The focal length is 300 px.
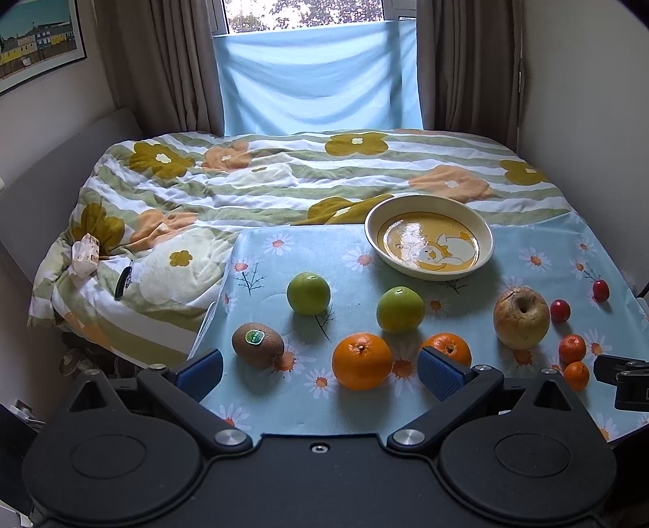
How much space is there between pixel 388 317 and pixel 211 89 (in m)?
1.649

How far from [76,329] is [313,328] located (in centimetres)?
87.9

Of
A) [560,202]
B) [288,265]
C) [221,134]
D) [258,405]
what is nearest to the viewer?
[258,405]

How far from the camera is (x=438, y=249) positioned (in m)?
0.434

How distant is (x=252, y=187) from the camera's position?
1040mm

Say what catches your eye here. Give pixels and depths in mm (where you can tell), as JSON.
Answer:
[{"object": "light-blue daisy cloth", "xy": [284, 252], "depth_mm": 477}, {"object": "flowered quilt", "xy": [243, 183], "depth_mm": 1064}, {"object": "wrinkled yellow apple", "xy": [521, 317], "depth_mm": 275}, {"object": "blue window sheet", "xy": [316, 77]}, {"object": "kiwi", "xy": [258, 344], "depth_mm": 318}]

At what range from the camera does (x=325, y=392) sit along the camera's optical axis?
308 mm

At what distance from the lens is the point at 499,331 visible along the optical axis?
299 millimetres

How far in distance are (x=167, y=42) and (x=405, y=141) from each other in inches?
52.08

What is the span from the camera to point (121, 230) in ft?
2.862

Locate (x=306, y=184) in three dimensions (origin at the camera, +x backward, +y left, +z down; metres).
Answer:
(-1.015, 0.047, -0.337)

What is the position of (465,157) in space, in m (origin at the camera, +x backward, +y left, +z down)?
(-1.067, -0.599, -0.509)

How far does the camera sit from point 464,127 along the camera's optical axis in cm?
136.5

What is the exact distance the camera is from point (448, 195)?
0.858m

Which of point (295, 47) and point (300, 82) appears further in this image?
point (300, 82)

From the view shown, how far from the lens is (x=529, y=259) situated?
40.7 centimetres

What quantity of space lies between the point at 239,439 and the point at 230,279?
39.0 cm

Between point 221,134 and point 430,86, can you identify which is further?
point 221,134
